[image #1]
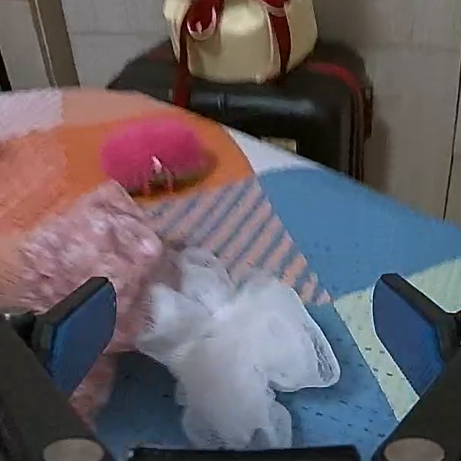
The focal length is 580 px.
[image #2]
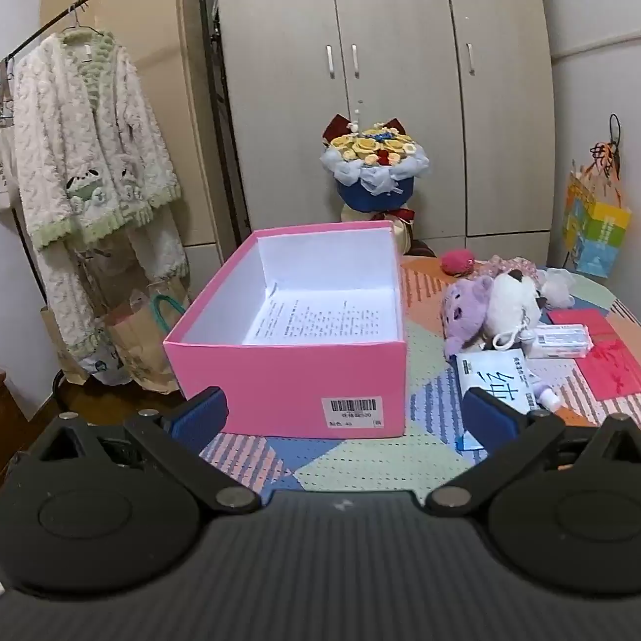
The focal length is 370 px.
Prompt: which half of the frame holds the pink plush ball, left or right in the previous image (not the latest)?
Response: left

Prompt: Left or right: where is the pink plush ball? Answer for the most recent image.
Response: right

